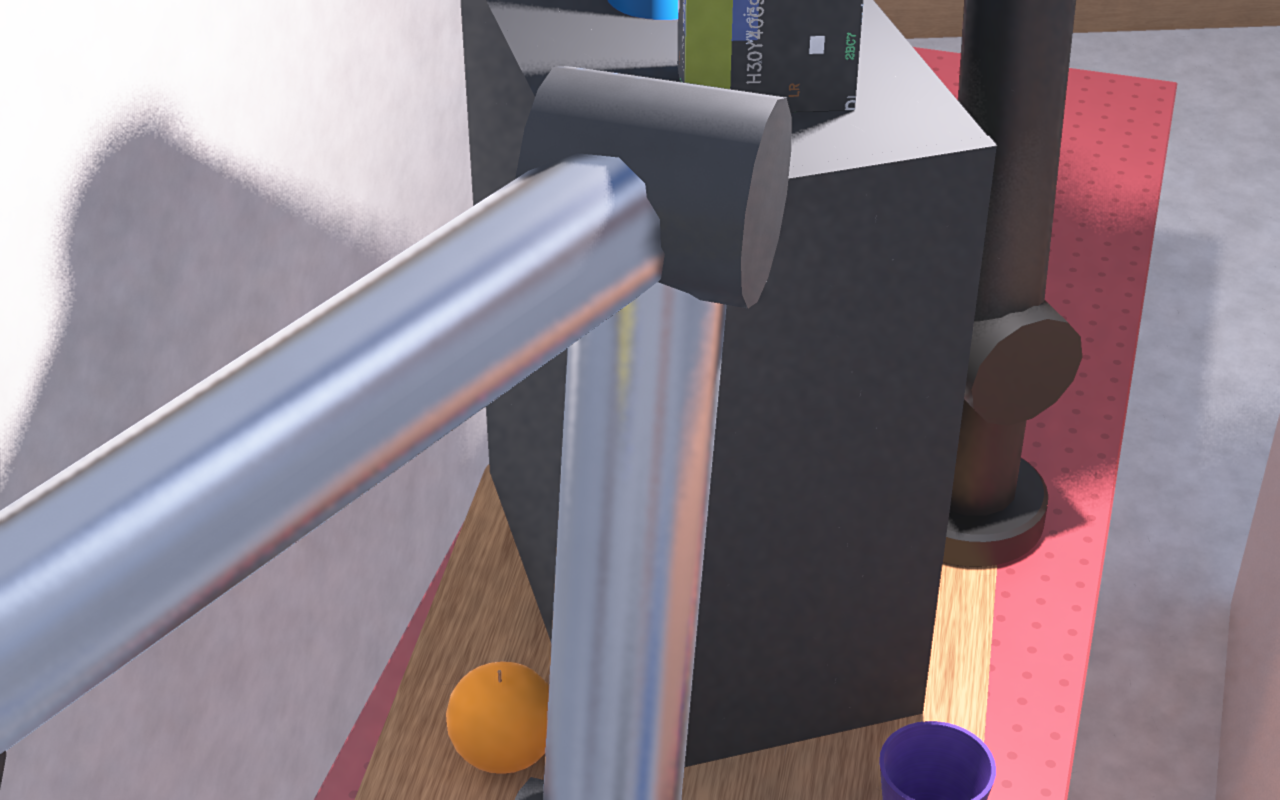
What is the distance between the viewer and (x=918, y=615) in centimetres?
139.5

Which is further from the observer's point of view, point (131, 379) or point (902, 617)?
point (131, 379)

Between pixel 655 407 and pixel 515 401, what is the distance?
47.5cm

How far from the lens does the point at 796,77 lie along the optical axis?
1.18 m

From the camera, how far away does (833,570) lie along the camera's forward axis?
1.34m

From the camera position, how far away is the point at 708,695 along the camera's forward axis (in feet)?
4.54

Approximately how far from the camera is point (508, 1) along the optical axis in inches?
51.48

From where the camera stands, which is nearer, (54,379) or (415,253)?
(415,253)

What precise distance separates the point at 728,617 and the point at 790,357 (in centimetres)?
21.7

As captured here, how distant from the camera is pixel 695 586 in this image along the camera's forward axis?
1093 millimetres

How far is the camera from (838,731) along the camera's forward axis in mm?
1448

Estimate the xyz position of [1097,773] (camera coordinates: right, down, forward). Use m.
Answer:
(0.563, 0.460, 2.424)

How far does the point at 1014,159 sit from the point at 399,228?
1025 mm

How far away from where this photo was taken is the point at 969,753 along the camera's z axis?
52.51 inches

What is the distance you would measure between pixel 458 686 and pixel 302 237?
0.72 m

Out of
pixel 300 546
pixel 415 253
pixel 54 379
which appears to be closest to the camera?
pixel 415 253

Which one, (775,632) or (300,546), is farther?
(300,546)

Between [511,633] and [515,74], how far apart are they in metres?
0.48

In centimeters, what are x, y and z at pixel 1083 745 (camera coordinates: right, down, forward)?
(55.4, 43.1, 246.0)

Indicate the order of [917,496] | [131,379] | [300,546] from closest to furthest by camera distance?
[917,496] → [131,379] → [300,546]

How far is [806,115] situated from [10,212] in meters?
0.63

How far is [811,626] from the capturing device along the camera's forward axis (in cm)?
137.0

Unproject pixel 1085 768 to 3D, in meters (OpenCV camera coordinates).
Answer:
(0.550, 0.455, 2.430)
